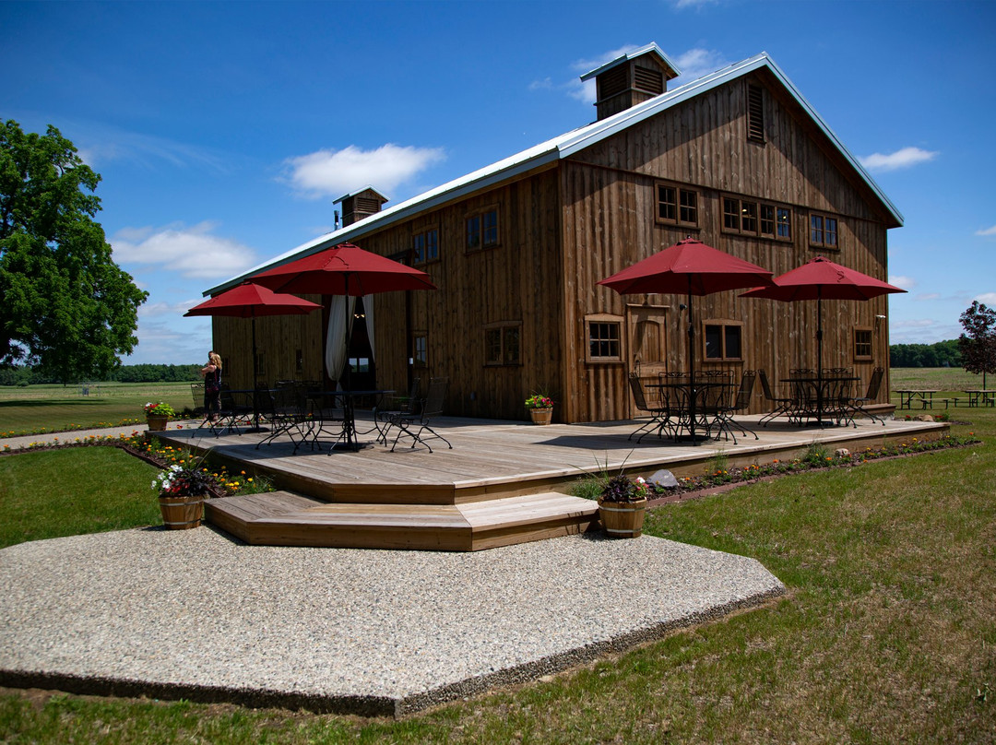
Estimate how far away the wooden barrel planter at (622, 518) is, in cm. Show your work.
Opposite edges: (598, 512), (644, 512)
True span ≈ 35.2 cm
Span in the image = 644 − 598 = 46 px
Focal length ≈ 670 px
Depth = focal length × true span / span in the image = 670 × 35.2 / 46 = 512.7 cm
